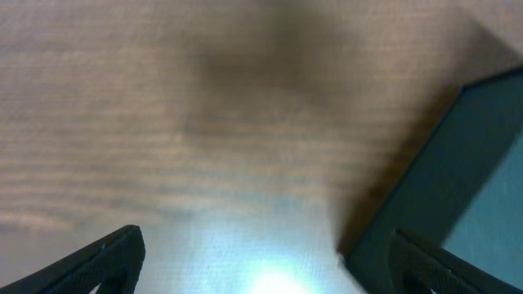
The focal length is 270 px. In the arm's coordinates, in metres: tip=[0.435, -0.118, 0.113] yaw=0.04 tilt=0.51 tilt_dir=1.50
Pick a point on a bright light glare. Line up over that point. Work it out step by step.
Bright light glare: pixel (274, 281)
Spot straight below the gripper: (252, 197)
Error right in the image ≈ 0.019 m
Error up in the image ≈ -0.068 m
Image right, in the arm's axes = (cos(yaw), sin(yaw)) = (cos(0.04), sin(0.04)) = (0.999, 0.040)
Image up, in the arm's axes = (-sin(yaw), cos(yaw)) = (-0.040, 0.999)
Move = error right · image right + error up · image up = 0.019 · (0.999, 0.040) + (-0.068) · (-0.040, 0.999) = (0.022, -0.067) m
New position = tip + move = (0.435, -0.118) + (0.022, -0.067) = (0.457, -0.185) m
Length of the move = √(0.022² + (-0.067)²) = 0.071 m
Lined up before moving (within 0.02 m)? 0.071 ≥ 0.02, so no
